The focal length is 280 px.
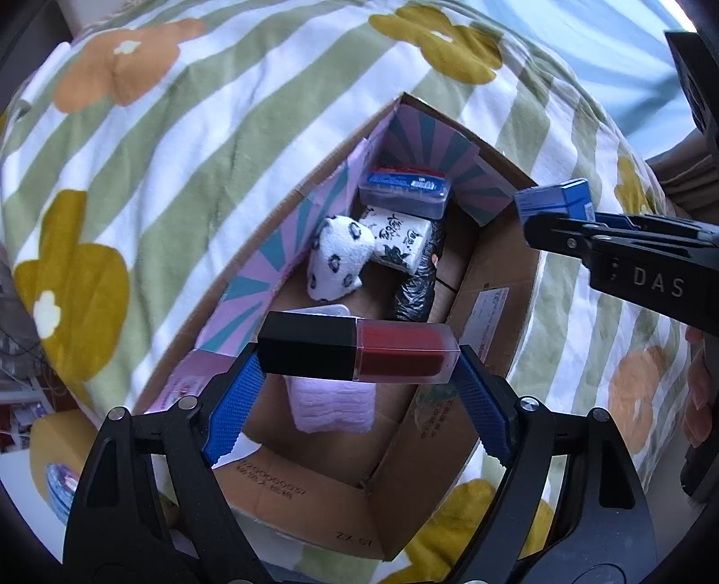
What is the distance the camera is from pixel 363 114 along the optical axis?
0.286 meters

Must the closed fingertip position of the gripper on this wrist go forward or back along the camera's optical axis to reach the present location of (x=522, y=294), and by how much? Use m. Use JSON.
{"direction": "forward", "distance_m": 0.065}

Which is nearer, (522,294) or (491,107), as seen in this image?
(522,294)

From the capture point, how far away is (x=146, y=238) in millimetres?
226

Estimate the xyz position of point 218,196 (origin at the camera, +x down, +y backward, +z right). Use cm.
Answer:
(-9.8, -25.4, -14.9)

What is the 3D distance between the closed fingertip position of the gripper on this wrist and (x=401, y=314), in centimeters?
12.6

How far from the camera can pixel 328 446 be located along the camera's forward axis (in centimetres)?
24.7

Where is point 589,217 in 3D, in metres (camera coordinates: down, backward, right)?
(-0.051, -0.142, 0.163)

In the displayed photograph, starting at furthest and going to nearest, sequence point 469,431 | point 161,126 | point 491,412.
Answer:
point 161,126 → point 469,431 → point 491,412

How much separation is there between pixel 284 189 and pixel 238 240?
0.226 feet

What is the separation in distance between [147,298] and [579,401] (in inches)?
21.44

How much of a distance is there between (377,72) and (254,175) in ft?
0.751

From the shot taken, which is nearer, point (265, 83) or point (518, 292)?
point (518, 292)

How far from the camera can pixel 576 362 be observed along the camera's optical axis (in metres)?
0.281

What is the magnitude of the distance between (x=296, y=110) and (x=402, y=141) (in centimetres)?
13.9

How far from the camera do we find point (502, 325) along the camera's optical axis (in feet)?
0.664

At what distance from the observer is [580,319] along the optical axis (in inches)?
11.44

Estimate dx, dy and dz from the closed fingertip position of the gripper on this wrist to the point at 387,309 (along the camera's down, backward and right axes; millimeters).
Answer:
(-15, -141, 27)

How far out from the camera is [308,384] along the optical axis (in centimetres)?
19.2

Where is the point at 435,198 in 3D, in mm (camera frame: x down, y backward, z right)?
(-86, -246, 71)

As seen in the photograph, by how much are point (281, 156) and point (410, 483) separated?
34.4 cm

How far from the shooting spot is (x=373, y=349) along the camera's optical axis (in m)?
0.104

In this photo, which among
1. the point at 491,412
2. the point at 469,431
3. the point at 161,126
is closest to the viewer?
the point at 491,412

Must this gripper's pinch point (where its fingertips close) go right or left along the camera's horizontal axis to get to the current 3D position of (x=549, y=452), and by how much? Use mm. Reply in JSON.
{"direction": "right", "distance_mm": 51}

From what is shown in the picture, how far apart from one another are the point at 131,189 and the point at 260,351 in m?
0.300

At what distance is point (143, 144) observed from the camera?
0.781ft

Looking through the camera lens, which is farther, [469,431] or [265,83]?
[265,83]
